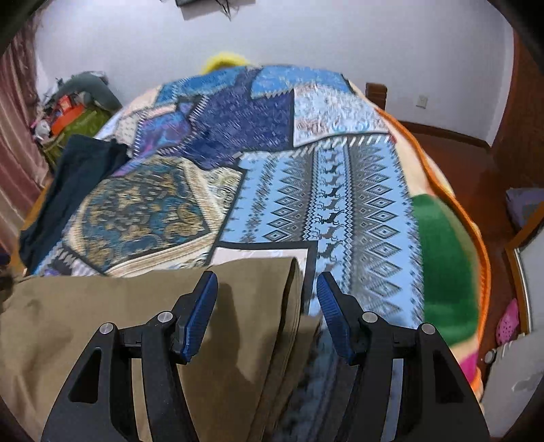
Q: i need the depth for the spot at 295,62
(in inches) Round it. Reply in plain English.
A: The spot at 295,62 sits 36 in from the camera.
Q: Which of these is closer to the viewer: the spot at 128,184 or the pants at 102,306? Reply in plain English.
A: In the depth comparison of the spot at 128,184 and the pants at 102,306, the closer one is the pants at 102,306.
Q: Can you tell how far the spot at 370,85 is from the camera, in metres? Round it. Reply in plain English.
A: From the lens, the spot at 370,85 is about 0.49 m away.
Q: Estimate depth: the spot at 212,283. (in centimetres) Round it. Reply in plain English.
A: The spot at 212,283 lies at roughly 11 cm from the camera.
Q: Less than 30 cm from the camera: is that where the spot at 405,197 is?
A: yes
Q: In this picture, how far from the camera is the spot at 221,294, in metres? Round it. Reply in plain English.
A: From the viewpoint of this photo, the spot at 221,294 is 0.13 m away.
